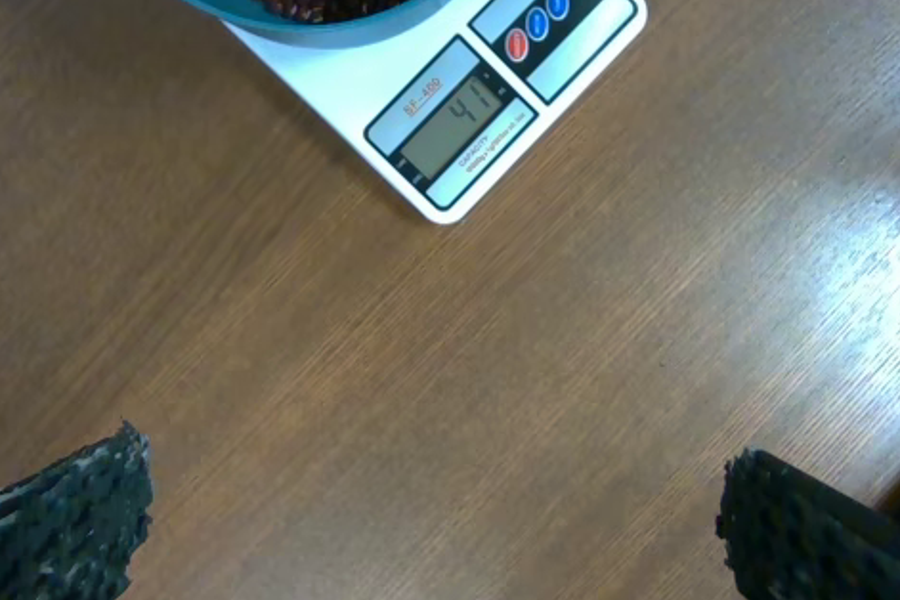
Looking at this wrist-camera photo, should the end effector go up or down to be pointed right at the scale at pixel <442, 96>?
(a) down (b) up
-> b
how far ahead along the gripper direction is the scale at pixel <442, 96>
(a) 12.0 centimetres (b) 88.6 centimetres (c) 23.4 centimetres (d) 45.5 centimetres
-> c
